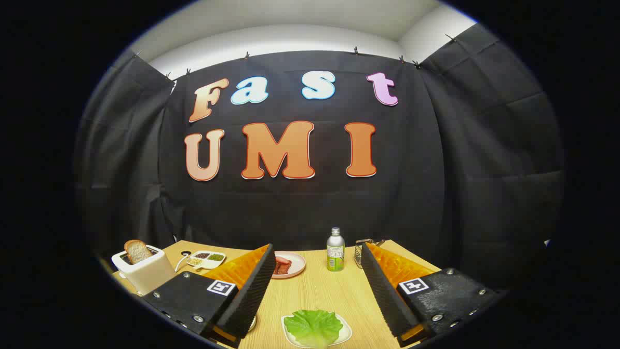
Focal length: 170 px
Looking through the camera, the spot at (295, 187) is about 32.2 inches away.
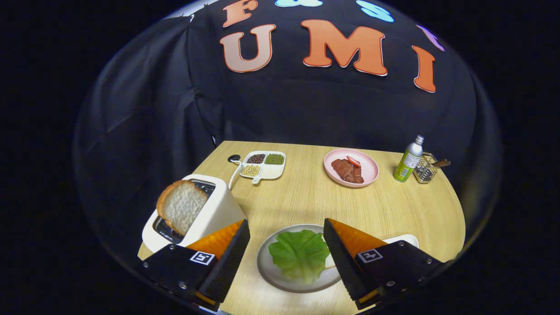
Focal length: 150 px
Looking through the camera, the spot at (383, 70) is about 15.6 inches away.
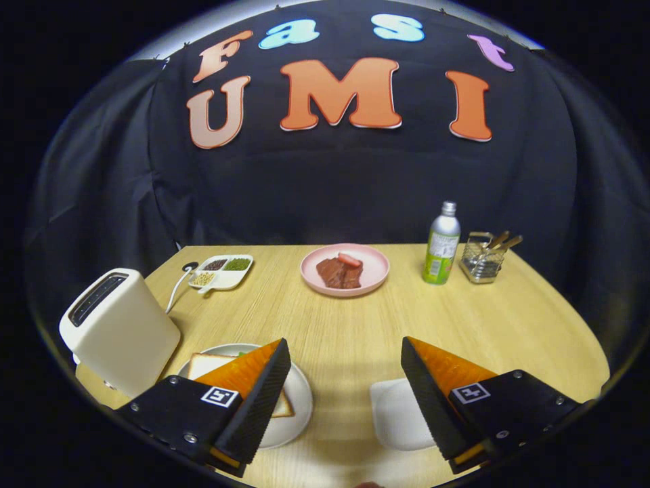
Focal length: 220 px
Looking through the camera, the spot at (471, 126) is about 18.7 inches away.
